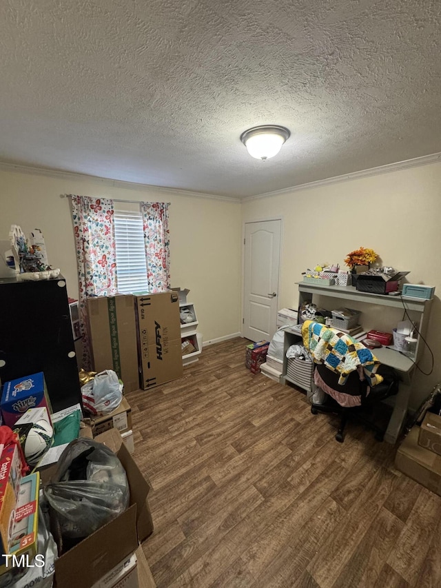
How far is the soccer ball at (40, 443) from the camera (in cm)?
111.8
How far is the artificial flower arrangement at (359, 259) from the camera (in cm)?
242.4
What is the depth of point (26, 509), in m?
0.745
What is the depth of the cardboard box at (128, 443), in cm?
180.1
